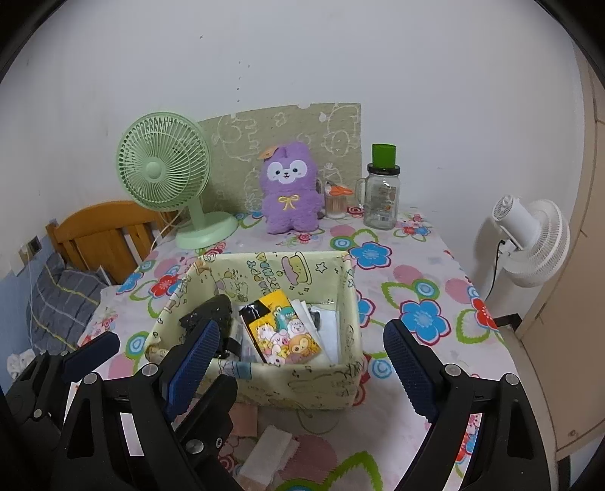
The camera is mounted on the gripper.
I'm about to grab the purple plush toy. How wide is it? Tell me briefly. Best guess: 123 millimeters.
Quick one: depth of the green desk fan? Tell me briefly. Approximately 357 millimeters.
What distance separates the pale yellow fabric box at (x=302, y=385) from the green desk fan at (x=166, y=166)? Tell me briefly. I'd say 418 millimeters.
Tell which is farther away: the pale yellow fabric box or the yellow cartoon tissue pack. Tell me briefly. It's the yellow cartoon tissue pack.
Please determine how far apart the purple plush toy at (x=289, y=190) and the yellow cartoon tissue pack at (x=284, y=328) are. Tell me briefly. Around 352 millimeters, point to point.
